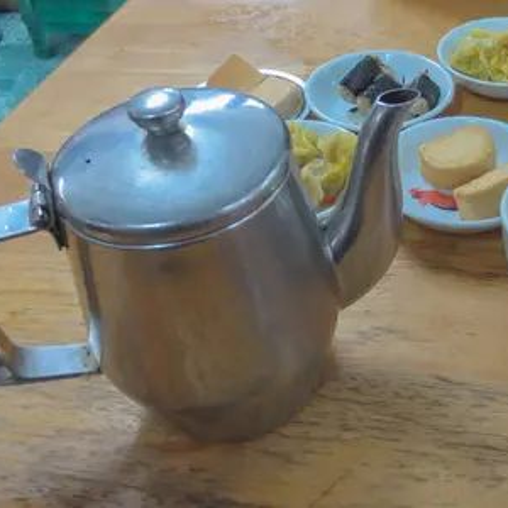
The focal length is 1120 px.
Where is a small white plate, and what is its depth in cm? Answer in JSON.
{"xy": [446, 126], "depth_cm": 65.3}
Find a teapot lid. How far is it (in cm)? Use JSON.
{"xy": [170, 166], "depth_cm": 42.0}
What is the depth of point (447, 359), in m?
0.520
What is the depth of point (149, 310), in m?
0.428
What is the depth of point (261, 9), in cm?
78.7
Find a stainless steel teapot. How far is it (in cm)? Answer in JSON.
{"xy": [192, 258], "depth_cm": 41.6}
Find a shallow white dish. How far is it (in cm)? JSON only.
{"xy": [346, 63], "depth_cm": 71.3}
